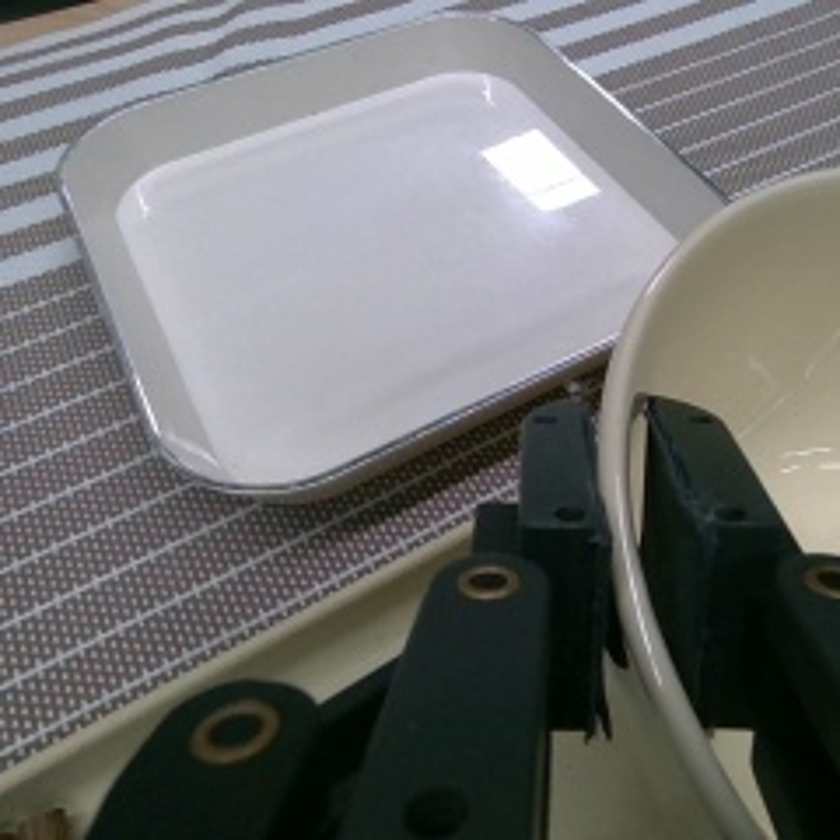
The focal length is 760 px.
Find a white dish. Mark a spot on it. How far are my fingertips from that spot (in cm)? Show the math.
Where the fingertips would meet: at (601, 470), depth ~ 11.4 cm
White dish: at (383, 218), depth ~ 22.2 cm
Ahead = object depth - fingertip depth = 22.2 - 11.4 = 10.8 cm
Right of the fingertips ~ -5.4 cm
Down from the fingertips ~ -6.6 cm
Distance = sqrt(ahead**2 + right**2 + down**2) = sqrt(10.8**2 + (-5.4)**2 + (-6.6)**2) = 13.8 cm
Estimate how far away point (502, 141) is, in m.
0.24
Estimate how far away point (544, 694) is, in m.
0.06
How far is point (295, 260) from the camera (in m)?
0.21
